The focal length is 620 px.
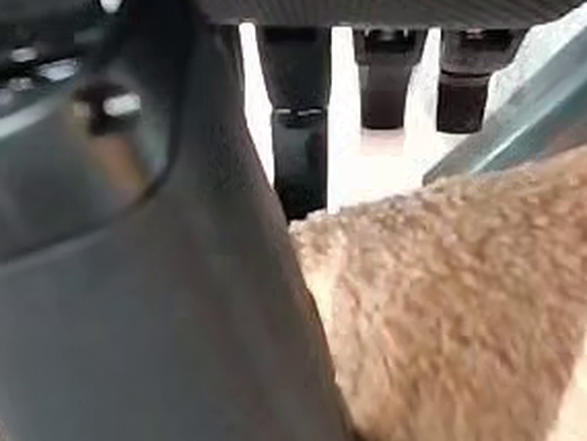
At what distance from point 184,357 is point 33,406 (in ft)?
0.06

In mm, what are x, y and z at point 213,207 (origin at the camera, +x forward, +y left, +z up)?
(65, 8, 2)

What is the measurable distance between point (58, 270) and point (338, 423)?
5.6 centimetres

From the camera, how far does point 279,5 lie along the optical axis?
0.240ft

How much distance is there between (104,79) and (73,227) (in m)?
0.01

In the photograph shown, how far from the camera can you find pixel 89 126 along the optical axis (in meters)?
0.05

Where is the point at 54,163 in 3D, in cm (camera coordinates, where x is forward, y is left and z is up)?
(5.4, 2.0, 0.5)

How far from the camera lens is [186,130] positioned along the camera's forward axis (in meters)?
0.06

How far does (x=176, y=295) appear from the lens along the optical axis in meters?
0.07

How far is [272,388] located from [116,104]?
0.05 metres

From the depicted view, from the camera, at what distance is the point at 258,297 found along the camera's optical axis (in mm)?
76

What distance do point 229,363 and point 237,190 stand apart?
0.02 meters

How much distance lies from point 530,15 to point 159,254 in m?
0.05

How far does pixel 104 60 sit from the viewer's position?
5.1cm

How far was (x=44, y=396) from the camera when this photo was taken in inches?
2.80

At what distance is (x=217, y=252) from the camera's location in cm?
6.7

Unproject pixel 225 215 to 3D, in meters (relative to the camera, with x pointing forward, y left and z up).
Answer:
(0.067, 0.007, 0.001)

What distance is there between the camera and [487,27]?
0.08 meters
